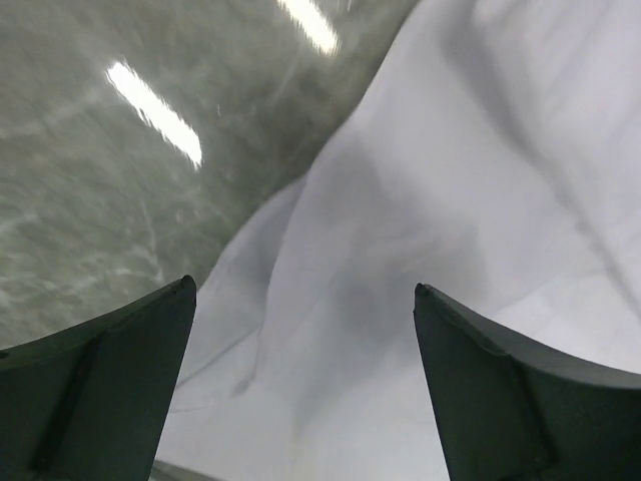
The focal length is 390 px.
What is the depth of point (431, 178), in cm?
20.0
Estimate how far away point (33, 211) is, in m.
0.19
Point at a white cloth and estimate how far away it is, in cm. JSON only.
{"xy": [448, 185], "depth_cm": 20.2}
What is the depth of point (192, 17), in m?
0.16
